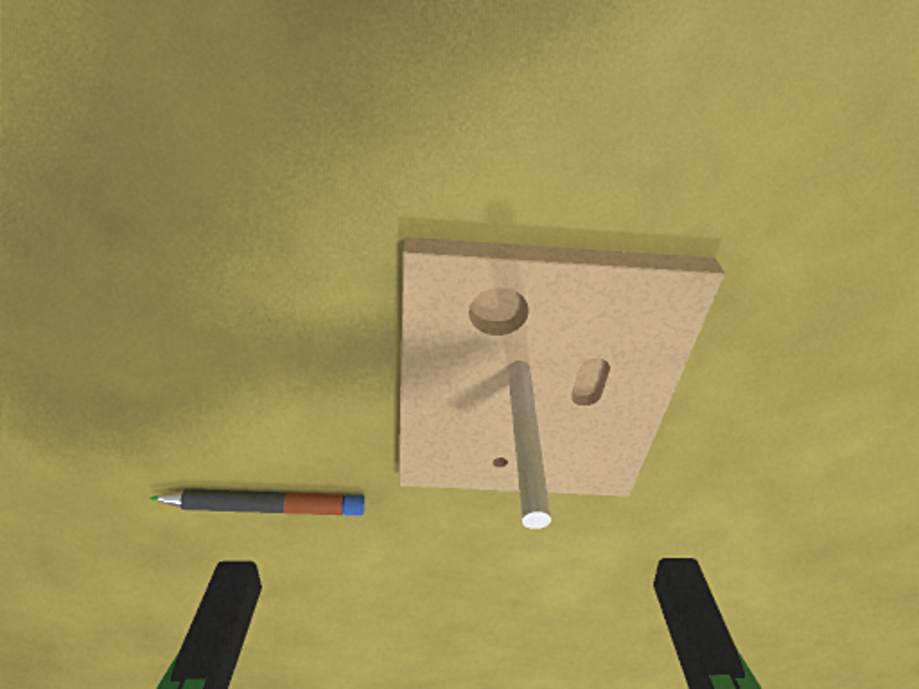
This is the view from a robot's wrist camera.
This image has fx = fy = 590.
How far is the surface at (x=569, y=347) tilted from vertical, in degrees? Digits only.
90

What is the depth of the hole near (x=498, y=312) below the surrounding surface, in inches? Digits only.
0.3

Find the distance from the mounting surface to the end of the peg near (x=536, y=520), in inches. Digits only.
2.6

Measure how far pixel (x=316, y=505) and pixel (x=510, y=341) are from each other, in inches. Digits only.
5.3

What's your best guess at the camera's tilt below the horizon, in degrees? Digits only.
50

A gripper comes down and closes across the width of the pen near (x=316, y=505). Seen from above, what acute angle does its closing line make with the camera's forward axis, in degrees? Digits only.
4

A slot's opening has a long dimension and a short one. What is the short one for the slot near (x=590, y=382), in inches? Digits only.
0.5

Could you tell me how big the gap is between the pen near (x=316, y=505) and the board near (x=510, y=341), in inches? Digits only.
1.0

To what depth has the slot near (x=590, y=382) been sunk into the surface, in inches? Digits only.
0.2

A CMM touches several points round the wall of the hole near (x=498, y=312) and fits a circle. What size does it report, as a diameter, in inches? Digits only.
0.8

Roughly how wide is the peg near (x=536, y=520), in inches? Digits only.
0.3

